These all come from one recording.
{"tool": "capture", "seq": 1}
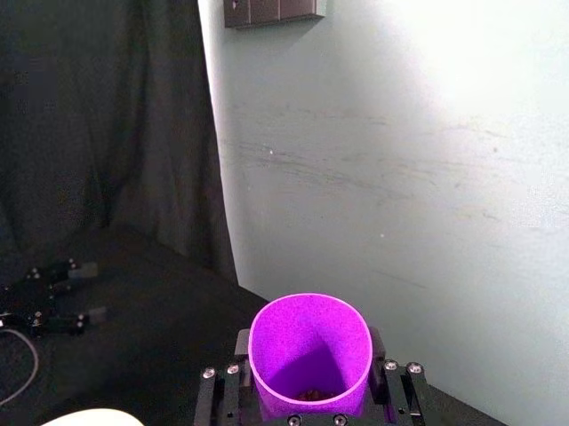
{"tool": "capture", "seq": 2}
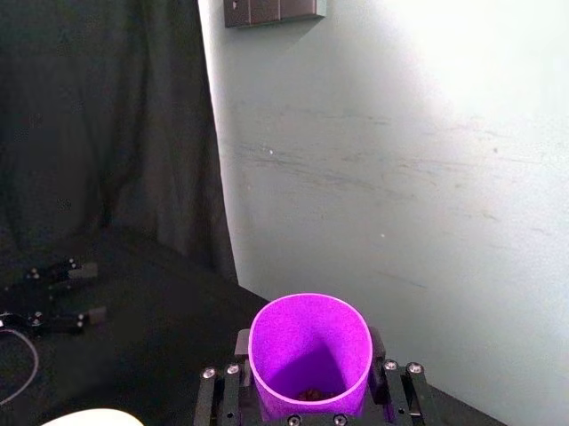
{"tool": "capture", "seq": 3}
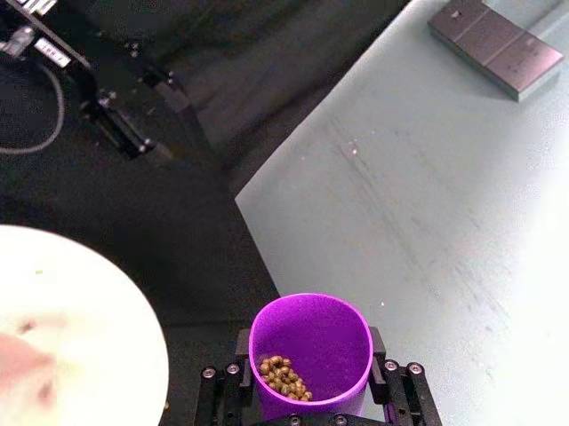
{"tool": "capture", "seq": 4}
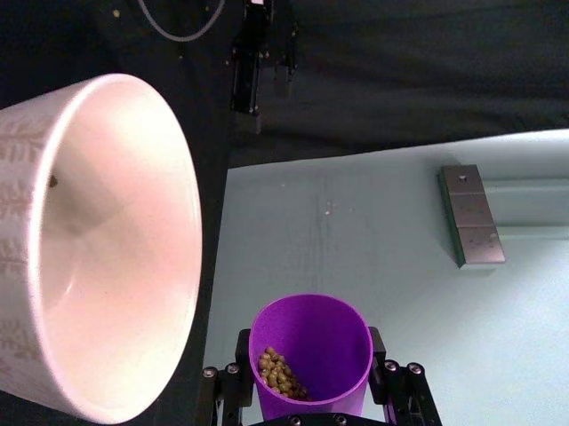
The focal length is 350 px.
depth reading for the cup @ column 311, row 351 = 16.9 centimeters.
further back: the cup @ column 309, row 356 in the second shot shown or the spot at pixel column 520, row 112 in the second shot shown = The spot at pixel column 520, row 112 in the second shot shown.
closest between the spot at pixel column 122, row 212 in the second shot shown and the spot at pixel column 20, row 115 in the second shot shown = The spot at pixel column 20, row 115 in the second shot shown.
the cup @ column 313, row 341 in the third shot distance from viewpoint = 16.8 centimeters.
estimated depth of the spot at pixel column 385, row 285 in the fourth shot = 78.1 centimeters.
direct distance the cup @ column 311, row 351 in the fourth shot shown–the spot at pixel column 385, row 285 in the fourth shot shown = 65.5 centimeters.
